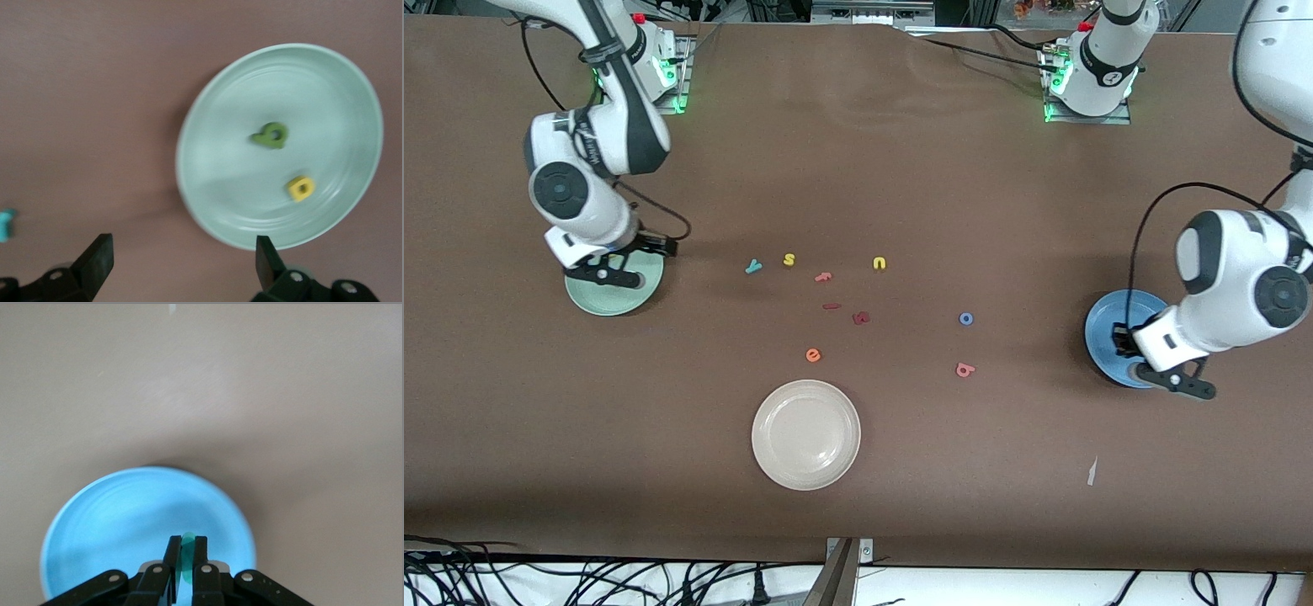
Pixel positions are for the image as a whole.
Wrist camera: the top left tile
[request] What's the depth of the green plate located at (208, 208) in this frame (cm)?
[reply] The distance between the lens and the green plate located at (208, 208) is 24.4 cm.
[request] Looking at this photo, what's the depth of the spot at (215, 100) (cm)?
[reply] The distance between the lens and the spot at (215, 100) is 21.7 cm.
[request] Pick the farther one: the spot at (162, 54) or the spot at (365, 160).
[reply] Looking at the spot at (162, 54) and the spot at (365, 160), the one further back is the spot at (365, 160).
